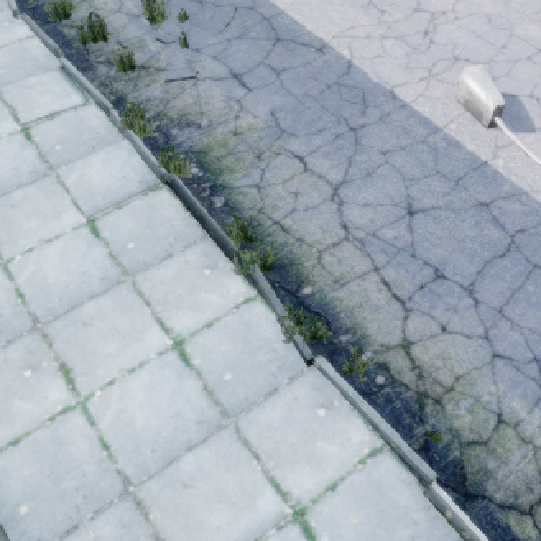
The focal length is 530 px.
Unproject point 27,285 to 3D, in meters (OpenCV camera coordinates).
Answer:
(-2.56, 0.18, 5.78)

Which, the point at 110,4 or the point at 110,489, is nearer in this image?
the point at 110,489

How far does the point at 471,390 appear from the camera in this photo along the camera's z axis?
4803 millimetres

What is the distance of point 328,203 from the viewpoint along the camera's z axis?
6298mm

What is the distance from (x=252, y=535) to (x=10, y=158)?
5471mm

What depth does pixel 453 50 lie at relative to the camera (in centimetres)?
806

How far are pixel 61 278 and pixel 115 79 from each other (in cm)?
348

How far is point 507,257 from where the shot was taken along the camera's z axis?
5704mm

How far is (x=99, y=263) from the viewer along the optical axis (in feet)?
19.4

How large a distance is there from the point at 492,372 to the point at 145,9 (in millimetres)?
7332

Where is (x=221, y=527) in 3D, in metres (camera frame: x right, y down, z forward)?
(-0.39, 2.10, 4.21)

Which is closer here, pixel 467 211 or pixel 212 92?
pixel 467 211

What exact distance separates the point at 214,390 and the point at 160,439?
65cm

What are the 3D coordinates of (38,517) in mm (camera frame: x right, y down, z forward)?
(-1896, 2044, 4359)

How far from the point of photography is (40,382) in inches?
200

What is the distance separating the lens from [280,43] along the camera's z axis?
27.2 ft

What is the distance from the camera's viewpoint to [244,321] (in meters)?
5.38

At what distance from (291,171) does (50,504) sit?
441 centimetres

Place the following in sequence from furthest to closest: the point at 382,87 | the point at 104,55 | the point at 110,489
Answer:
the point at 104,55
the point at 382,87
the point at 110,489

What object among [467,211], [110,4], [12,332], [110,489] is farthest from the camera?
[110,4]

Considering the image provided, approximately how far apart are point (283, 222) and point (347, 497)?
10.2 ft

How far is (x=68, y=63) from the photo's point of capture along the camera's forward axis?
7895 millimetres

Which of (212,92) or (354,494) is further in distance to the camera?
(212,92)
